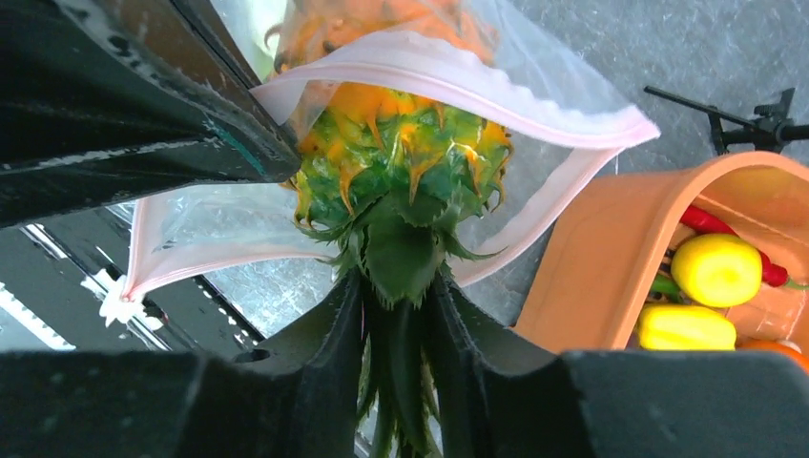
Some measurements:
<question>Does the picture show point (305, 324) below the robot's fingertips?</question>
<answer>Yes</answer>
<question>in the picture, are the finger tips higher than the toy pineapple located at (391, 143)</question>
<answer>No</answer>
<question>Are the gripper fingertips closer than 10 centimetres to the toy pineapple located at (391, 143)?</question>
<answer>Yes</answer>
